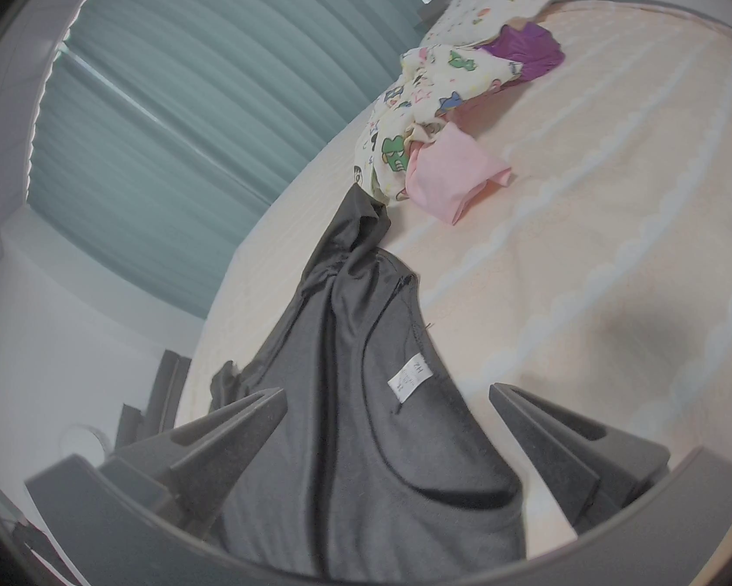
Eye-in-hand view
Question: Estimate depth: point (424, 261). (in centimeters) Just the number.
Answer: 20.0

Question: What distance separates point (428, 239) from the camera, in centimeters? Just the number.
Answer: 20.9

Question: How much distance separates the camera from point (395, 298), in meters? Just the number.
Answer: 0.197

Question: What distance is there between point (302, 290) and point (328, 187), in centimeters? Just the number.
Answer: 34.8

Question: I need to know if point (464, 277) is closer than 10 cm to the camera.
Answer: No.

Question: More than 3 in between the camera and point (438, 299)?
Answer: Yes.

